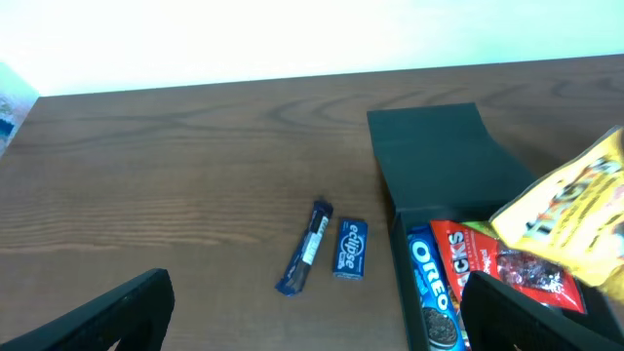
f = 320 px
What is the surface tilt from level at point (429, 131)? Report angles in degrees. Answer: 4
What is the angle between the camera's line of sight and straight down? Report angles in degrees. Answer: 32
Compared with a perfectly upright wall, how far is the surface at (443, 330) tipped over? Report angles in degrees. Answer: 73
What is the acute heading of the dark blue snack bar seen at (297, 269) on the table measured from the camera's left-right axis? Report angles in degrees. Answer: 66
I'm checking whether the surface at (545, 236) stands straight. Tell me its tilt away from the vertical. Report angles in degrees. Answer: 60
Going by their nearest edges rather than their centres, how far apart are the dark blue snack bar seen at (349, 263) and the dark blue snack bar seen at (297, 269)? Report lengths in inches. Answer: 0.7
